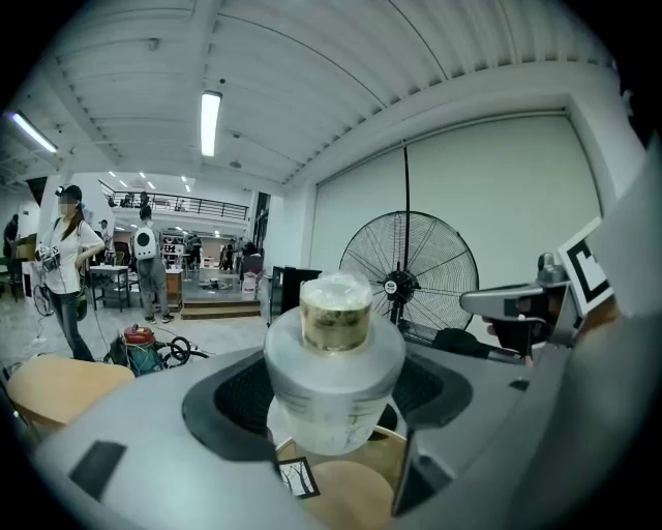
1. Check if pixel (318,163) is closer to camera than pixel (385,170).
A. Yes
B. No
B
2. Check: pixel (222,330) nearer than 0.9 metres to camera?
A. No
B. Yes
A
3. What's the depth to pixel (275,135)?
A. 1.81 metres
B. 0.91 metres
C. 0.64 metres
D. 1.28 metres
A
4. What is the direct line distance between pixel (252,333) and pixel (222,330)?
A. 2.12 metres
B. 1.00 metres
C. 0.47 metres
C
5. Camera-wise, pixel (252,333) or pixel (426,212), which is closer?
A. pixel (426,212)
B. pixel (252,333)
A
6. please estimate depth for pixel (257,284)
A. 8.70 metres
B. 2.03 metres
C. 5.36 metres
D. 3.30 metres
D
